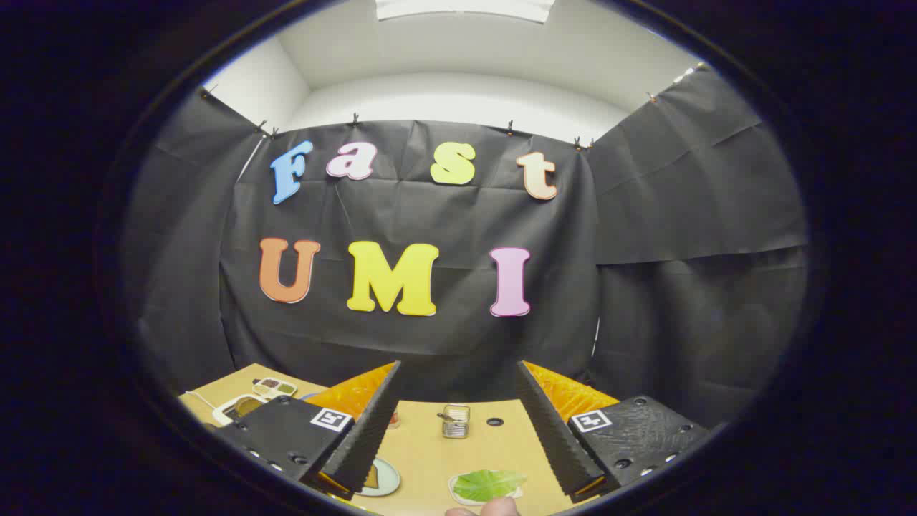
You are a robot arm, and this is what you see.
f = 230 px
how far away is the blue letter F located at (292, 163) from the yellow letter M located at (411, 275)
~94.4 centimeters

